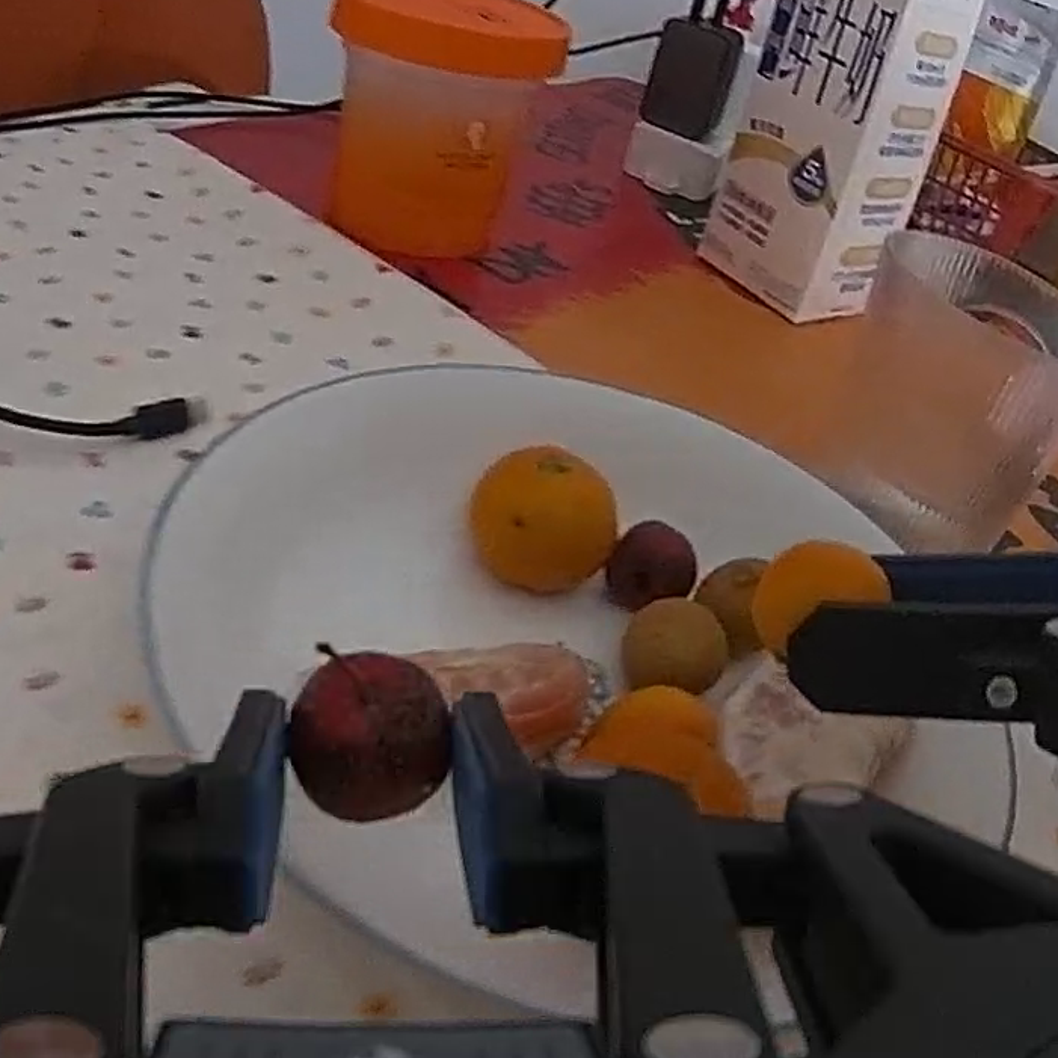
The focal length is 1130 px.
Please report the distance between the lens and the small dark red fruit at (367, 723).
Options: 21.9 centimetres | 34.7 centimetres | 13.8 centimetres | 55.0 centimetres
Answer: 13.8 centimetres
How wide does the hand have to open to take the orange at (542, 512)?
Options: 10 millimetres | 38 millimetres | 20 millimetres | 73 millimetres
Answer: 38 millimetres
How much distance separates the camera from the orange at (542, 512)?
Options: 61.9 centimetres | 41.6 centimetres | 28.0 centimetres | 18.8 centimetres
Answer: 28.0 centimetres
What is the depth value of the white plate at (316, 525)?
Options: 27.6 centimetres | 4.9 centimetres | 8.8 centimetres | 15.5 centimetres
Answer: 27.6 centimetres
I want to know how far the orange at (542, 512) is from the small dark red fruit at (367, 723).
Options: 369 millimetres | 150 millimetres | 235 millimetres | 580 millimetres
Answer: 150 millimetres
